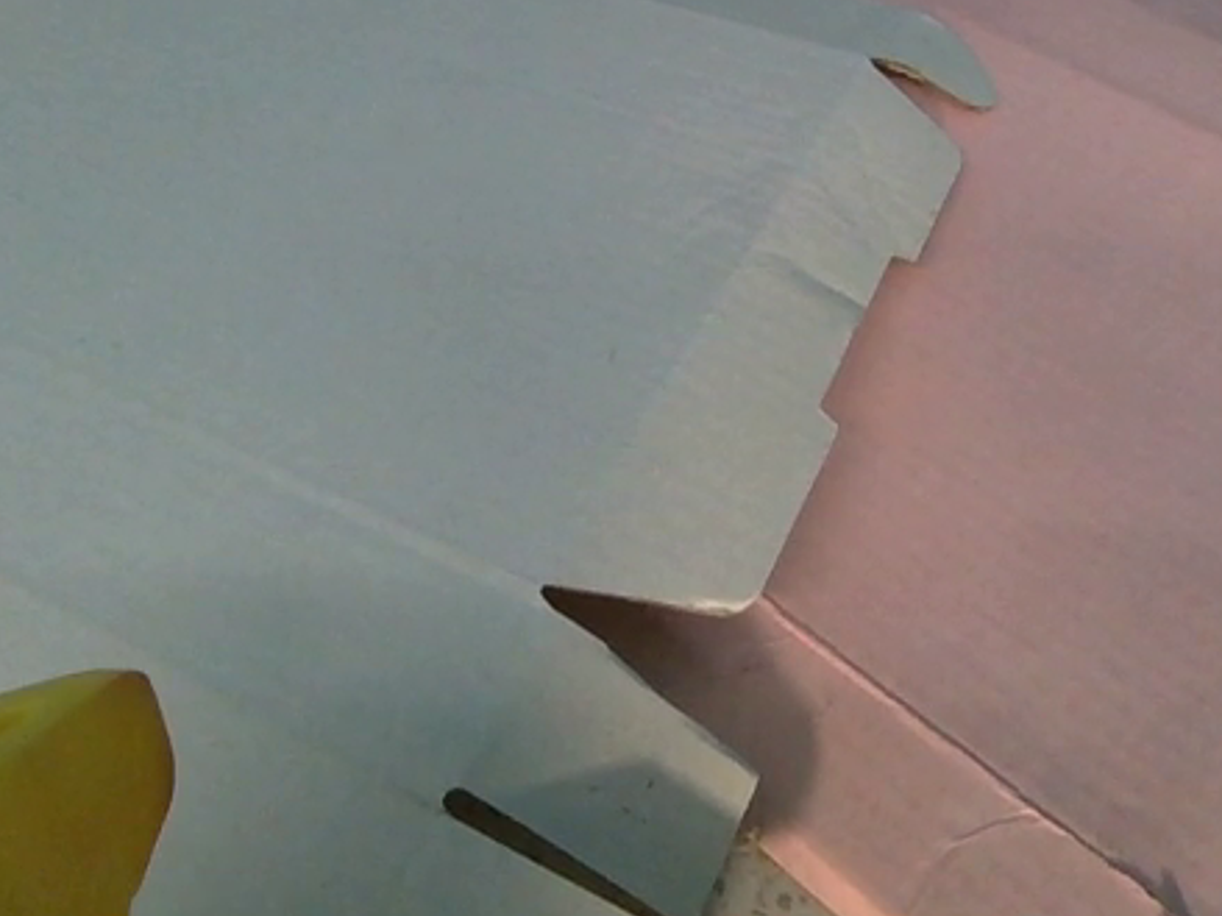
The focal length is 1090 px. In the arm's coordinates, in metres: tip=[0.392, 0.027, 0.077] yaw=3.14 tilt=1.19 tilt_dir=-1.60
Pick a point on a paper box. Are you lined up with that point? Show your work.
Paper box: pixel (299, 201)
Where the gripper would land if it went straight down: (684, 883)
Offset right in the picture ≈ -0.070 m
Offset up in the picture ≈ 0.112 m
Picture right, in the arm's axes = (cos(yaw), sin(yaw)) = (cos(3.14), sin(3.14)) = (-1.000, 0.002)
Picture up, in the arm's axes = (-sin(yaw), cos(yaw)) = (-0.002, -1.000)
Move = offset right * picture right + offset up * picture up = -0.070 * (-1.000, 0.002) + 0.112 * (-0.002, -1.000) = (0.070, -0.112) m
Target = tip + move = (0.392, 0.027) + (0.070, -0.112) = (0.462, -0.085) m
Distance to move = sqrt(0.070^2 + (-0.112)^2) = 0.132 m
Lined up (within 0.02 m)? 0.132 >= 0.02, so no
